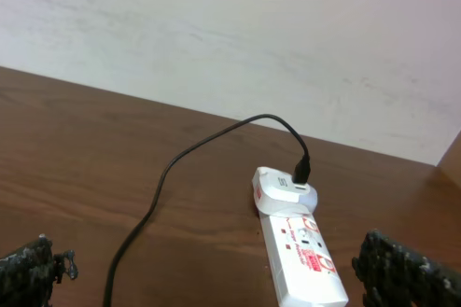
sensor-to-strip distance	30.0 cm
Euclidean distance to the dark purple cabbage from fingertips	not in the image
